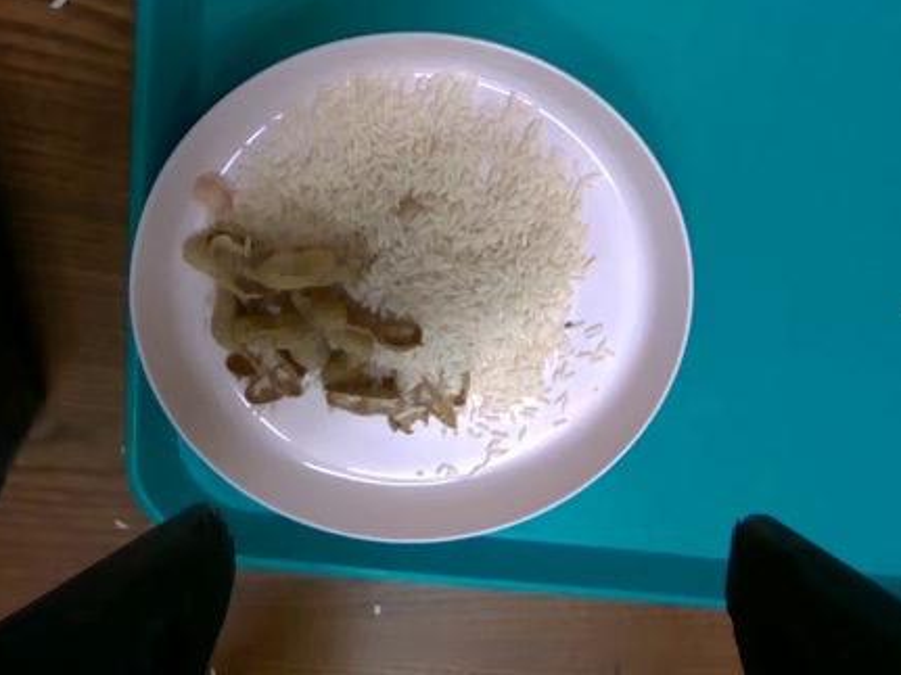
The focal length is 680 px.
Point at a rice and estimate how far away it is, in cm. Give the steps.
Position in the image: (404, 174)
Edges: (315, 97), (562, 347)
Size in the image = sqrt((562 - 315)**2 + (347 - 97)**2) = 351 px
Actual size ~ 12.0 cm
Depth = focal length * actual size / size in the image = 680 * 12.0 / 351 = 23.2 cm
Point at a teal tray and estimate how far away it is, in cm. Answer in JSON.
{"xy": [872, 78], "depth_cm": 23.0}
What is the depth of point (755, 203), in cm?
24.4
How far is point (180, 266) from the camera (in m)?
0.220
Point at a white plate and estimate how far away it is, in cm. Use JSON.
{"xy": [343, 475], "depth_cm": 26.5}
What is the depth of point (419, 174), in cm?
21.7
